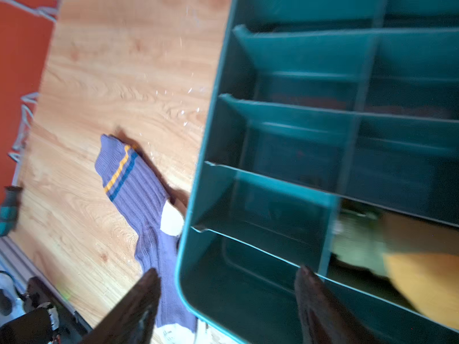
Question: Give the distance from the end effector fingertips to the purple sock. (in cm) Tell me briefly.
Answer: Something like 25.3 cm.

Question: Should the hand be moved left or right to match up with the green divided tray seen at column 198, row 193? Tell me briefly.
Answer: Left, that's it.

Question: How much reach is still needed along the approach axis to get level with the green divided tray? (in cm) Tell me briefly.
Answer: I'd say 8.8 cm.

